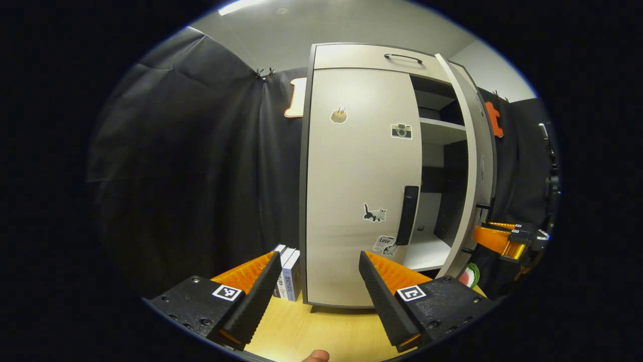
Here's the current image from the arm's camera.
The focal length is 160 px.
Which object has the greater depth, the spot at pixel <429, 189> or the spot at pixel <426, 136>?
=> spot at pixel <429, 189>
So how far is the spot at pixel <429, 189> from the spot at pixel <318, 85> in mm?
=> 599
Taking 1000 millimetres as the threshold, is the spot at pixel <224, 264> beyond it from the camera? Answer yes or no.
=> no
